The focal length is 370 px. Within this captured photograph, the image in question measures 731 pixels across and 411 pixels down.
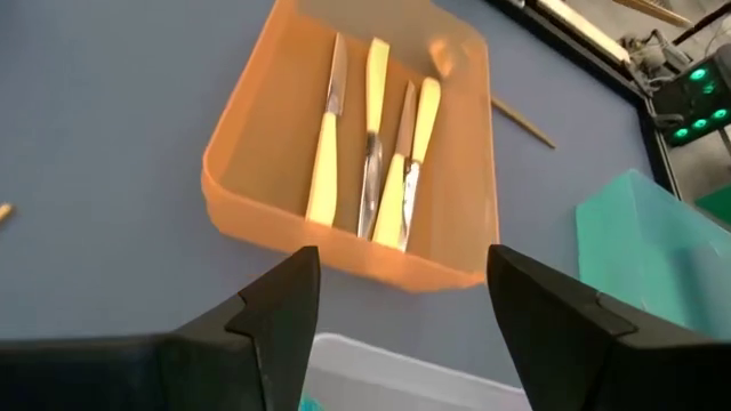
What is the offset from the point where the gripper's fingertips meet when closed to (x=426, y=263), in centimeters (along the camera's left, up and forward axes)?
(-2.4, -1.4, 10.3)

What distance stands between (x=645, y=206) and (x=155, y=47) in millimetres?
501

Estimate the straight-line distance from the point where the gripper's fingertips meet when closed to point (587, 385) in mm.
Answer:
54

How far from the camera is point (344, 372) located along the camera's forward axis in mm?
231

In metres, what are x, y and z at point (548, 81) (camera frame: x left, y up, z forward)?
(-0.260, 0.177, 0.523)

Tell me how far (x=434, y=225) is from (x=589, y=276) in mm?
180

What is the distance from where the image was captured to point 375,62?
349mm

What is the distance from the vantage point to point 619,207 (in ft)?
1.199

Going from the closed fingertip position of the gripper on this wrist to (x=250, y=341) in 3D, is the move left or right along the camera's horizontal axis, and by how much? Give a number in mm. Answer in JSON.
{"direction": "left", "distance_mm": 29}

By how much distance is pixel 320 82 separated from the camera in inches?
12.72

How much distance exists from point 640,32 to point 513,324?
453.2 centimetres

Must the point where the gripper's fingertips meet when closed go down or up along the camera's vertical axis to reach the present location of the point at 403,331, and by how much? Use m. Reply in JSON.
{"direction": "down", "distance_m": 0.070}

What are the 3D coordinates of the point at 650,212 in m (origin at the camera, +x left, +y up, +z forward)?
(-0.324, -0.007, 0.418)

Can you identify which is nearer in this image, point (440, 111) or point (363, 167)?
point (363, 167)

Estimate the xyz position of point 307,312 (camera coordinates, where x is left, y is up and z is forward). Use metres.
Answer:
(0.014, -0.026, 0.091)

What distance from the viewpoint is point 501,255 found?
0.097m

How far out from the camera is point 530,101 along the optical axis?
478 mm

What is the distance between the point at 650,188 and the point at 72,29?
531 mm

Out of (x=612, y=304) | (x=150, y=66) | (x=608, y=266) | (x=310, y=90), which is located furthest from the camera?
(x=608, y=266)

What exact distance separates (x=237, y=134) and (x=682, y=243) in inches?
20.41

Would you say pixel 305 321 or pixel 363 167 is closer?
pixel 305 321

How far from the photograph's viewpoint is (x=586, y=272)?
1.212 ft

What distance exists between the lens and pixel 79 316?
7.27 inches

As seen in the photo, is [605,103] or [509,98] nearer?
[509,98]

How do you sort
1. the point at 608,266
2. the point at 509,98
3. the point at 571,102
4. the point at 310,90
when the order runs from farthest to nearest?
the point at 571,102, the point at 509,98, the point at 608,266, the point at 310,90

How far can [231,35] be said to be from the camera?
0.992ft

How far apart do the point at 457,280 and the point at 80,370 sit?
0.695 ft
